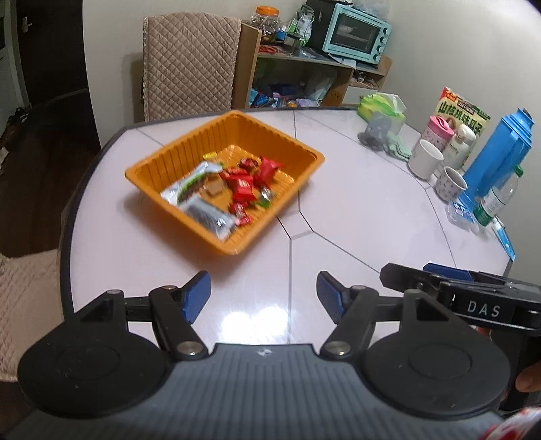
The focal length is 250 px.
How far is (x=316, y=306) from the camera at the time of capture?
0.332 m

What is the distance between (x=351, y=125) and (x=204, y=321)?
68.7 centimetres

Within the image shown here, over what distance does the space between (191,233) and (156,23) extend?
0.960 meters

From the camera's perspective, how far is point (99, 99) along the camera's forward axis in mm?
1051

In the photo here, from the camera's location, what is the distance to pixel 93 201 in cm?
36.7

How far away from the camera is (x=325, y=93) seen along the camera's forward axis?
1355 mm

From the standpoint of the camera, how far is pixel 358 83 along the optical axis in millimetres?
1256

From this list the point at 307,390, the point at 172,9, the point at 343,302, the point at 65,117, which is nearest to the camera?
the point at 307,390

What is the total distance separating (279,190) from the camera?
458 millimetres

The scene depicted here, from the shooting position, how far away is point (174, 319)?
0.073 m

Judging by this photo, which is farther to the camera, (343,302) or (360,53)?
(360,53)

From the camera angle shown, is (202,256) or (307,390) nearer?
(307,390)

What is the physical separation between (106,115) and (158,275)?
1294 mm

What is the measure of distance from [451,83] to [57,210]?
2300 millimetres

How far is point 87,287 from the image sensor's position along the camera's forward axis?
276 millimetres

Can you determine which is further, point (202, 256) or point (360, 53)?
point (360, 53)

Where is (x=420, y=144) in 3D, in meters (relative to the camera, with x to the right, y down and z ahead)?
(0.420, -0.188, 0.568)

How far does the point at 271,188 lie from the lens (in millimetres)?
459

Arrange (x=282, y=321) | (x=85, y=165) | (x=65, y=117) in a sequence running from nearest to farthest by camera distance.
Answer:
(x=282, y=321) → (x=85, y=165) → (x=65, y=117)

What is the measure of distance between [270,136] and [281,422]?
47.9cm

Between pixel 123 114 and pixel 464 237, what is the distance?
5.335 ft

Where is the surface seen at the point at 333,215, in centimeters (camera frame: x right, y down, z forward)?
(12.7, 0.2, 45.1)

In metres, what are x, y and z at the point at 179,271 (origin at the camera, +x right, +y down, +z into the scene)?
(-0.117, 0.078, 0.327)
